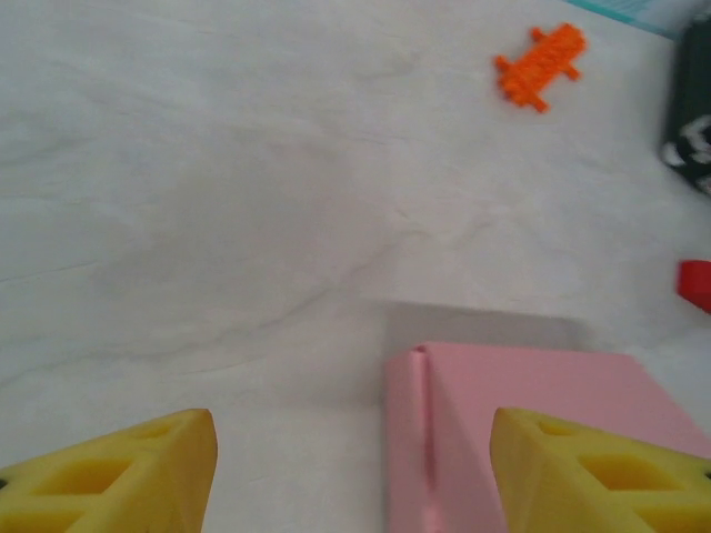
> How far are you from the orange toy brick at 527,77? Measure from the fingertips. Report lengths in metres.
0.340
> Is the small red block less than 0.2 m from where the fingers end?
no
